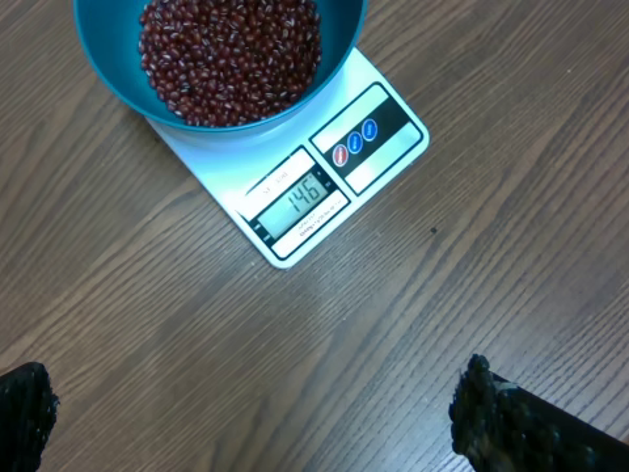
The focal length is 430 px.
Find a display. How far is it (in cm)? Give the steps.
Pixel: (304, 196)
Endpoints: (265, 229), (320, 182)
Apparent span = sqrt((320 - 265)**2 + (229 - 182)**2) = 72 px
Actual span ~ 5.3 cm
Depth = focal length * actual span / apparent span = 430 * 5.3 / 72 = 31.7 cm
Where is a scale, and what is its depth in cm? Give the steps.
Pixel: (290, 172)
Endpoints: (215, 199), (372, 64)
Apparent span = sqrt((372 - 215)**2 + (199 - 64)**2) = 207 px
Actual span ~ 15.3 cm
Depth = focal length * actual span / apparent span = 430 * 15.3 / 207 = 31.8 cm
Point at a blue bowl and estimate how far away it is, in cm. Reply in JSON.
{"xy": [109, 26], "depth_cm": 26.8}
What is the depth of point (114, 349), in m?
0.328
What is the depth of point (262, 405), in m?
0.319
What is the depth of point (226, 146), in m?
0.311
